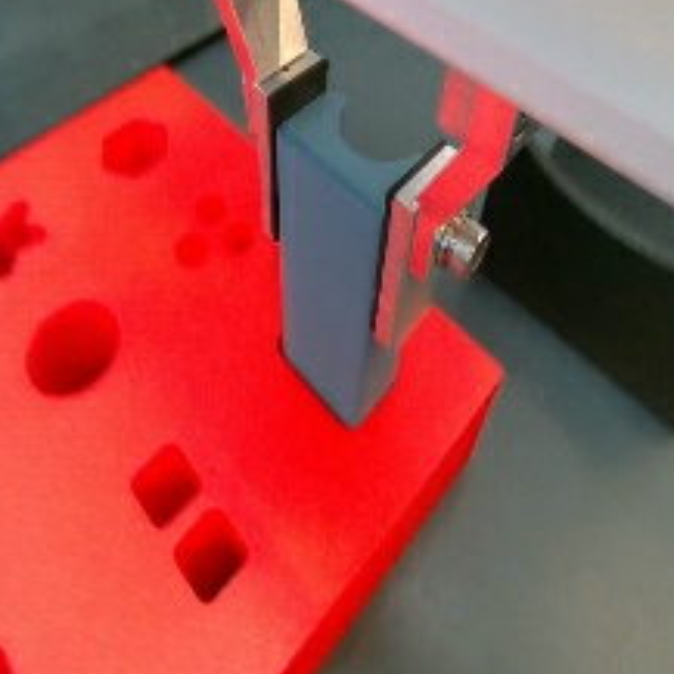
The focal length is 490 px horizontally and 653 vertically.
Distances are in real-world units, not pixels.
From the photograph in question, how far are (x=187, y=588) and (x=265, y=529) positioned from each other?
0.088ft

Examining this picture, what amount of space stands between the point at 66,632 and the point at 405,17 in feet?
0.48

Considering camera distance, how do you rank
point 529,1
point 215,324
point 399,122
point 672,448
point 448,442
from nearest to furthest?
point 529,1
point 448,442
point 215,324
point 672,448
point 399,122

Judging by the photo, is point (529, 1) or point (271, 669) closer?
point (529, 1)

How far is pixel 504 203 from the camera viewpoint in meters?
0.24

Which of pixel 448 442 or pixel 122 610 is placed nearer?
pixel 122 610

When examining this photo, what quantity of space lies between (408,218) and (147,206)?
0.505 feet

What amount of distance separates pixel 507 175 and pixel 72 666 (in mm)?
228

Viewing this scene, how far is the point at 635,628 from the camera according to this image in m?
0.19

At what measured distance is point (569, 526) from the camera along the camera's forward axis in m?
0.21

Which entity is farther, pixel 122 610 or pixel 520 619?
pixel 520 619

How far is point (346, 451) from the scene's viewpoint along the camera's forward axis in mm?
166

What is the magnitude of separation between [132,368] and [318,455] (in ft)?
0.25

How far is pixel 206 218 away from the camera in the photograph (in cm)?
22.9

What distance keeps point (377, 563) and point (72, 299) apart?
144 millimetres

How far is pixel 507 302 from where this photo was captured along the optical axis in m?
0.27

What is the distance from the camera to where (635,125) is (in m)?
0.07

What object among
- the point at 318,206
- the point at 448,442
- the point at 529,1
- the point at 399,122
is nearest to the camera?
the point at 529,1

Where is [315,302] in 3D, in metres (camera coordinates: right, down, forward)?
(-0.007, -0.008, 0.147)

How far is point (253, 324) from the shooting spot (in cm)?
19.1

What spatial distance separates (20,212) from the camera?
0.729ft

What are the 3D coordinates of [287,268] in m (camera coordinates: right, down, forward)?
(-0.015, -0.016, 0.150)

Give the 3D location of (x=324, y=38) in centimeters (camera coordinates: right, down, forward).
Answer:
(-1.0, -17.6, 38.8)
